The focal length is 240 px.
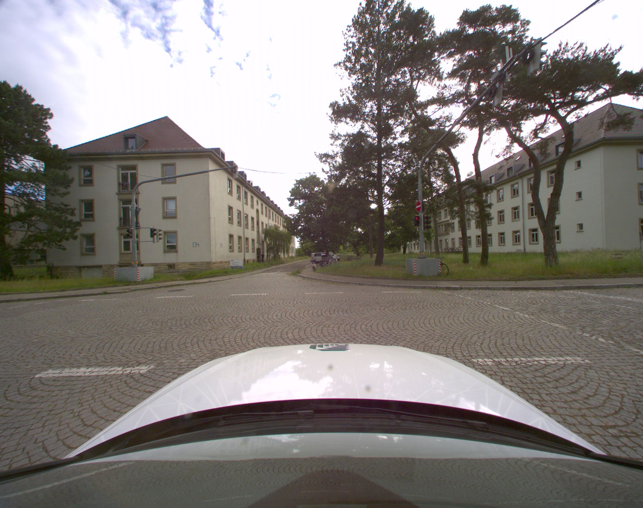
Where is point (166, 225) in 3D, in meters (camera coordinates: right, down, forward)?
(-16.18, -2.74, 24.45)

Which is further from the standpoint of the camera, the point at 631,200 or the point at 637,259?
the point at 631,200

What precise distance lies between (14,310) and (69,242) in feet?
76.9

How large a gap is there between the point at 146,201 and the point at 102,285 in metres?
14.0

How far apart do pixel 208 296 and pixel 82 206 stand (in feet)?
85.9

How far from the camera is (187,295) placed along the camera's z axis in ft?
32.2

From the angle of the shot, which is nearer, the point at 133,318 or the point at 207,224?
the point at 133,318

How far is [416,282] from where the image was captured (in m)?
11.7

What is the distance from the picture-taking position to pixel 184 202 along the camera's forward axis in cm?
2445

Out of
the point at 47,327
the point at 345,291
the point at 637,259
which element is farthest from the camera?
the point at 637,259

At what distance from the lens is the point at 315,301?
7478 mm

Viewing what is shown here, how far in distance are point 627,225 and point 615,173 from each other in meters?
5.35

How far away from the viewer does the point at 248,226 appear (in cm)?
3661

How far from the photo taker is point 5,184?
17.9 metres

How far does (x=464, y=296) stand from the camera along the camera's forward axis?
25.6 feet

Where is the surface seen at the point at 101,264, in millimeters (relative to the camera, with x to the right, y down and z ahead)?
(-22822, 1140, 24444)

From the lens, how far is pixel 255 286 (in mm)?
11873

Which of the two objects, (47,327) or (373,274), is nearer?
(47,327)

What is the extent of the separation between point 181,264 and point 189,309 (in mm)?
20395

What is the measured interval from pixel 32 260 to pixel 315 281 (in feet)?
78.2

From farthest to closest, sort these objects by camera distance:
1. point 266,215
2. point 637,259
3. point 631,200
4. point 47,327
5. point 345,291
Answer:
point 266,215, point 631,200, point 637,259, point 345,291, point 47,327

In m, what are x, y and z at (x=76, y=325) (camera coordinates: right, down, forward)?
(-5.83, 1.69, 5.62)

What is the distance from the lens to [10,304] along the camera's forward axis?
9.33 metres
